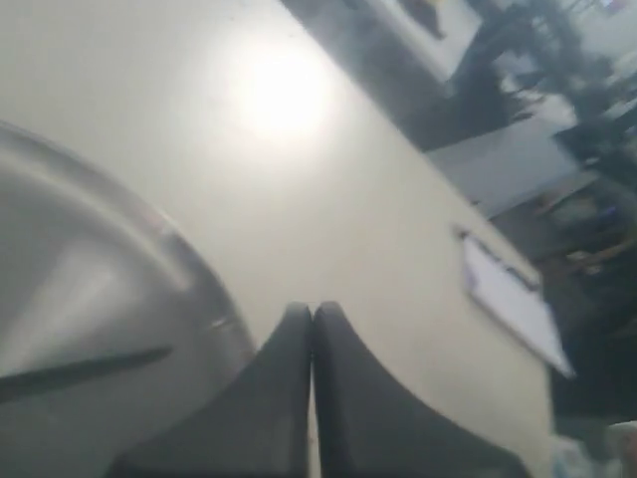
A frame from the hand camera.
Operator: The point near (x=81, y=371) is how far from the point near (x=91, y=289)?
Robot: About 1.8 inches
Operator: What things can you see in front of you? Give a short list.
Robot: A pale tabletop, a large round grey rimmed object, dark gripper fingers, a flat white object
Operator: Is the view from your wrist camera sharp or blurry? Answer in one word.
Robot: Blurry
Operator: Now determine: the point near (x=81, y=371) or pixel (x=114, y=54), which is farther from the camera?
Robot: Pixel (x=114, y=54)
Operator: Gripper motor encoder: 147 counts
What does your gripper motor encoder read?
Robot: 147 counts
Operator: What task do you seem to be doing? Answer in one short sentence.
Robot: I seem to be working over a pale table beside a large round grey object, but the exact task isn't clear.
